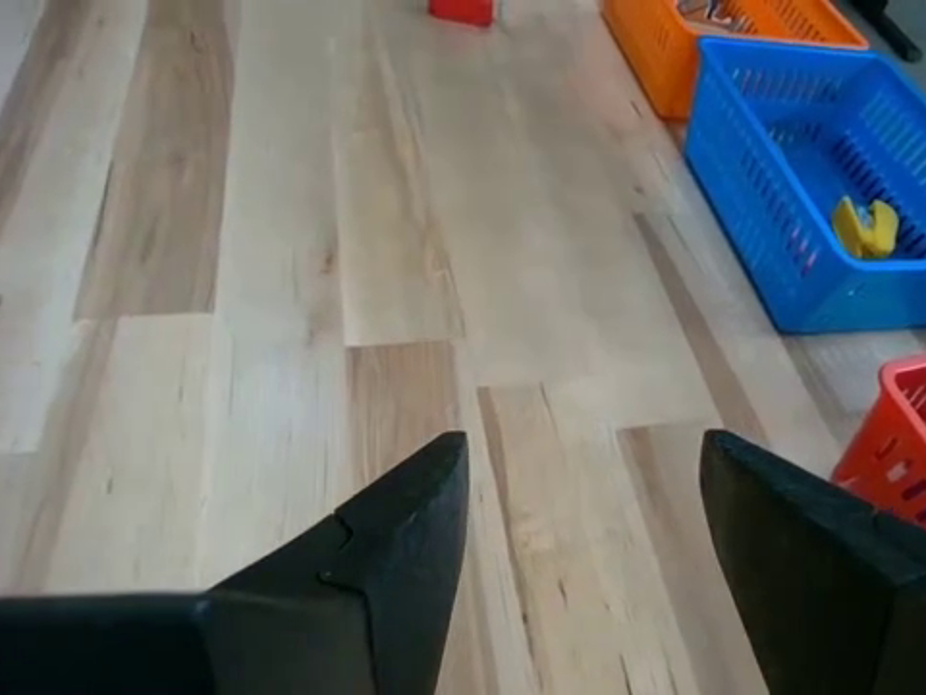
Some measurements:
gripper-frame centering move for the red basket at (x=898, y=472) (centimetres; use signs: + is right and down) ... 10.0, 4.6
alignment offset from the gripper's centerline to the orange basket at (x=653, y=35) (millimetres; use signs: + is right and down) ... 53, -96
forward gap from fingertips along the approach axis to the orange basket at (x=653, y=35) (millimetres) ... 285
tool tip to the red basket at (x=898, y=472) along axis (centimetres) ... 6.9
